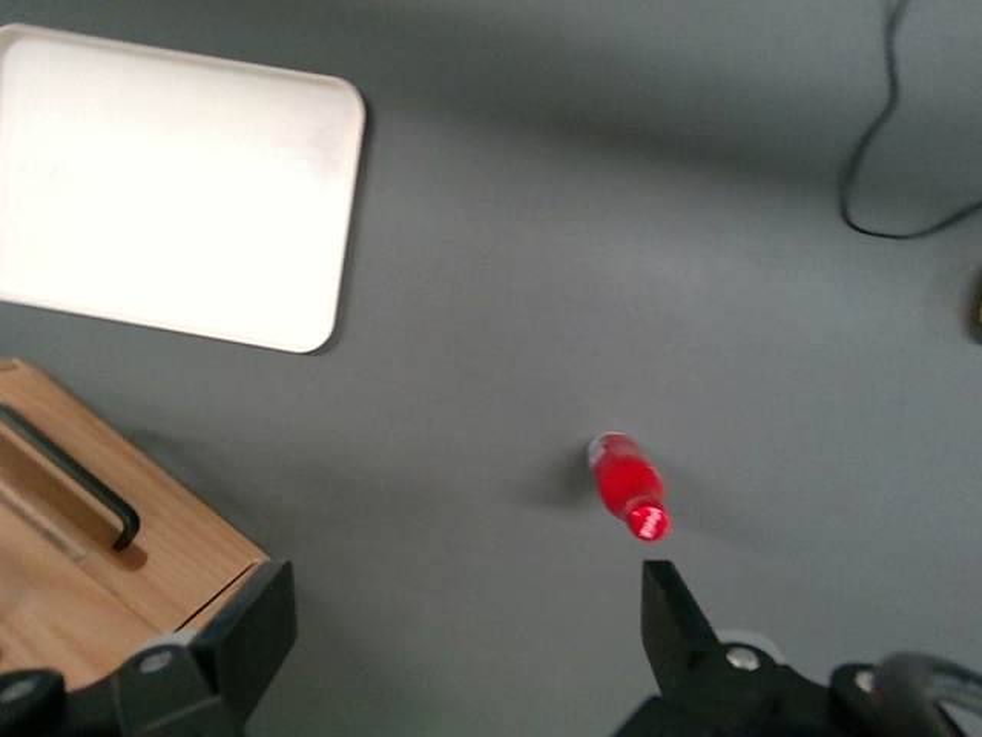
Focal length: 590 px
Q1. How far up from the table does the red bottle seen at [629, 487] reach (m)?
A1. Approx. 0.189 m

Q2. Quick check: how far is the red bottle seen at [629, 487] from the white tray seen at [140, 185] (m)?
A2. Approx. 0.555 m

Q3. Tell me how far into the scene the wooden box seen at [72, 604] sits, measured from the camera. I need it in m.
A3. Approx. 0.424 m

